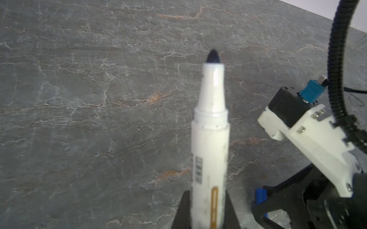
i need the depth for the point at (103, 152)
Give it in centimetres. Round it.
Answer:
20cm.
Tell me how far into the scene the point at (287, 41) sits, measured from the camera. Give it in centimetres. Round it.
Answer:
36cm.
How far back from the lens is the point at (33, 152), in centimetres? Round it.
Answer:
19cm.
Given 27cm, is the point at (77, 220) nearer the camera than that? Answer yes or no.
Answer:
Yes.
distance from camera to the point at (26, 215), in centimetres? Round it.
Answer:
17cm.
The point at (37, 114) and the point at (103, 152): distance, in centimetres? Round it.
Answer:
9cm.
